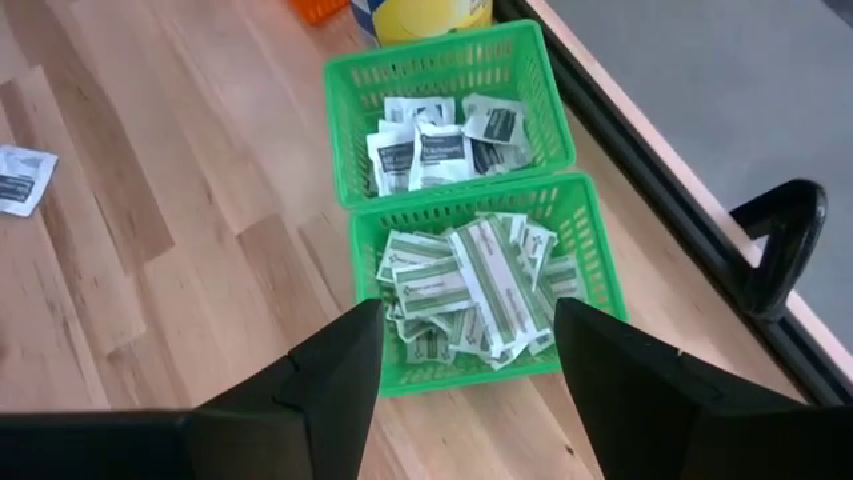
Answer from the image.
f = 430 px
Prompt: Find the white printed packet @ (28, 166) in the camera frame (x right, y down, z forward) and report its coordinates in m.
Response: (-0.341, -0.061, 0.357)

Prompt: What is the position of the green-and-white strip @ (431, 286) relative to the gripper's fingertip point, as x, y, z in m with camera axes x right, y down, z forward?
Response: (-0.013, 0.011, 0.160)

